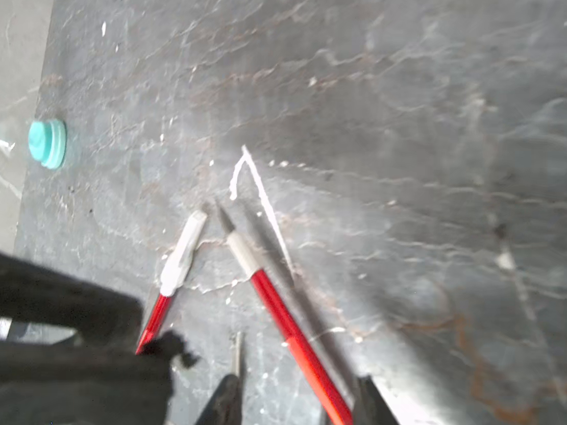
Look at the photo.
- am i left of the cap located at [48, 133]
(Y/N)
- N
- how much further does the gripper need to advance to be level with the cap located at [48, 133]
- Counting only the direction the gripper points, the cap located at [48, 133] is ahead of the jaw tips by 23.5 cm.
